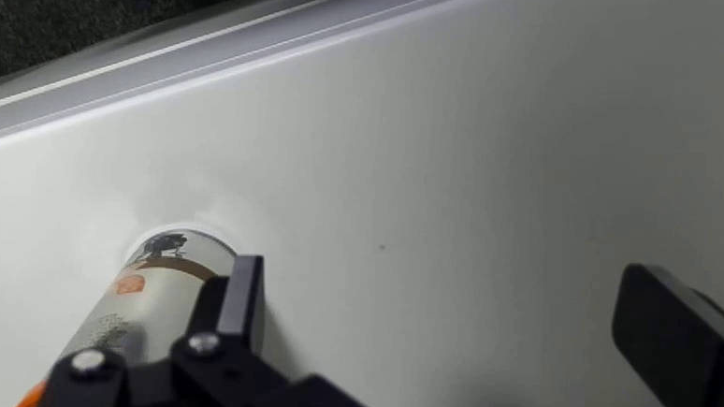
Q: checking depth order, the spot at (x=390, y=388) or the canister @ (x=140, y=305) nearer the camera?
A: The canister @ (x=140, y=305) is closer.
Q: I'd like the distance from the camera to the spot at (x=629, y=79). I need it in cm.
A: It's roughly 30.3 centimeters from the lens.
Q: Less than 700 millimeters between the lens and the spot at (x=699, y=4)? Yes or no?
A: Yes
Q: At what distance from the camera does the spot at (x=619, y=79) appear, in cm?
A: 30.3 centimeters or so.
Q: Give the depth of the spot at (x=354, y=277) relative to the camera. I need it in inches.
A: It's 13.6 inches away.
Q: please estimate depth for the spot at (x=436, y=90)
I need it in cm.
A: Approximately 30.5 centimeters.
